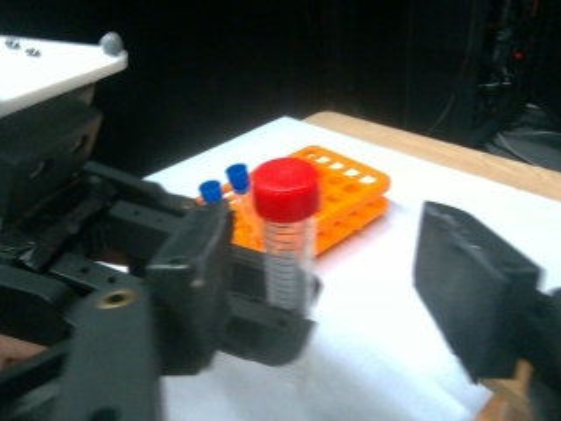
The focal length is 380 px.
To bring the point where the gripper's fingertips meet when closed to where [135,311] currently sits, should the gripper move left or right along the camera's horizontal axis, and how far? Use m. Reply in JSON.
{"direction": "left", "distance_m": 0.035}

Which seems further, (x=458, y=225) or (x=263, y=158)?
(x=263, y=158)

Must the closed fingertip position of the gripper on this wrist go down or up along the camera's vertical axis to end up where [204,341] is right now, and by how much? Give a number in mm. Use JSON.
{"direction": "down", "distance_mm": 18}

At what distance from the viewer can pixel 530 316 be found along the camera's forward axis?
6.4cm

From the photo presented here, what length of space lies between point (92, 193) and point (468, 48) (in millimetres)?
1495

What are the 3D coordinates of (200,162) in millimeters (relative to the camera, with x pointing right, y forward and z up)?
(-118, 566, 71)

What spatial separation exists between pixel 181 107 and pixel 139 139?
173 millimetres

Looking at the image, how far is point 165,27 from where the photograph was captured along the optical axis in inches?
41.47

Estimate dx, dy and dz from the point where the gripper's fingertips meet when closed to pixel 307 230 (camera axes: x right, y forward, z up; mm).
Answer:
(-2, 3, 2)

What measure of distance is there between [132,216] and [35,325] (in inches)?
1.96

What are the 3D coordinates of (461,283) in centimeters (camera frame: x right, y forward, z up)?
(3.6, 7.5, -1.5)

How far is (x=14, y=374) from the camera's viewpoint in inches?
2.46

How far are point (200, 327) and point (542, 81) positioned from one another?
2134 mm

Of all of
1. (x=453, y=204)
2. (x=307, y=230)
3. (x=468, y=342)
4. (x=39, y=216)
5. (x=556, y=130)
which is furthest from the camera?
(x=556, y=130)

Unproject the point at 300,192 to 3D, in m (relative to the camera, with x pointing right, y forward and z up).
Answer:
(0.006, 0.106, 0.005)

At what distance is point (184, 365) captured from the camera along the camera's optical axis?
0.258ft

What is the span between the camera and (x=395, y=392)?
9.71 inches

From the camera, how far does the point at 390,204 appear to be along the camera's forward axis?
417 millimetres

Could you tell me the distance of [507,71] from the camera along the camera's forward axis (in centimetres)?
172.2

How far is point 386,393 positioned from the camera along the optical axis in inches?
9.69

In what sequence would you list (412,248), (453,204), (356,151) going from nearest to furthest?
(412,248)
(453,204)
(356,151)

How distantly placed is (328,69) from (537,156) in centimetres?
95.6

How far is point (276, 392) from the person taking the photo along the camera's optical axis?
0.259 m

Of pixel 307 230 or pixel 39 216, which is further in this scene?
pixel 39 216

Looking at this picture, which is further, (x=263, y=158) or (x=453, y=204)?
(x=263, y=158)

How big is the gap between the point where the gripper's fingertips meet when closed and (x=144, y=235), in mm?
77

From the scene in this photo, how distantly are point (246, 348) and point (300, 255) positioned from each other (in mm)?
39
